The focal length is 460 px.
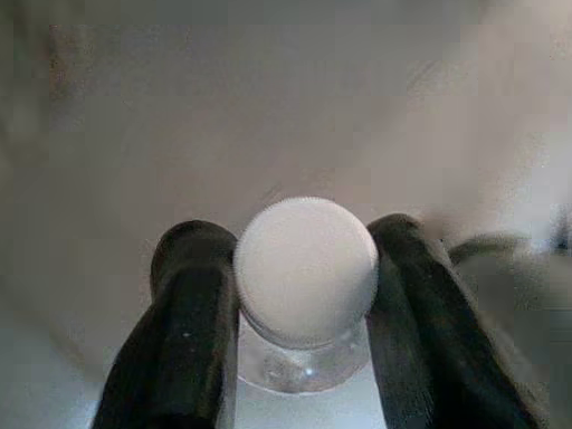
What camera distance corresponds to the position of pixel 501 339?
6.4 centimetres

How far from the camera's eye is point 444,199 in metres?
0.659

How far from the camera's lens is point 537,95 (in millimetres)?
636

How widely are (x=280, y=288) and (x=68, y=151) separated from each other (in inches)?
33.09

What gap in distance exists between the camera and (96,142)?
81.5 cm

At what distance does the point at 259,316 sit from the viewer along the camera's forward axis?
0.084 m

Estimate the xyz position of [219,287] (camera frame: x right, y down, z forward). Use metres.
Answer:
(-0.011, 0.012, 0.075)

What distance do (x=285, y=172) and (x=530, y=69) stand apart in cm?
36.7

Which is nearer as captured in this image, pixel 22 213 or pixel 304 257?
pixel 304 257

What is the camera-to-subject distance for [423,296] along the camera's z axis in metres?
0.069

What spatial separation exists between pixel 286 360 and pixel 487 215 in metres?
0.617

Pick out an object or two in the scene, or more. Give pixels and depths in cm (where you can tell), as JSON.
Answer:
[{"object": "clear bottle", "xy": [303, 326]}, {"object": "round white cap", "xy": [305, 253], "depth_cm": 8.6}]

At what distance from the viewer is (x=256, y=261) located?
0.085m

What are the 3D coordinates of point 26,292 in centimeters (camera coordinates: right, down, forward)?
(-48.8, 14.6, 82.6)

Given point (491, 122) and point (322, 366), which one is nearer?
point (322, 366)

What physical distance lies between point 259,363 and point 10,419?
38.37 inches

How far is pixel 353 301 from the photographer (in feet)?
0.268

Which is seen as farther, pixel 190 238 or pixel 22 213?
pixel 22 213
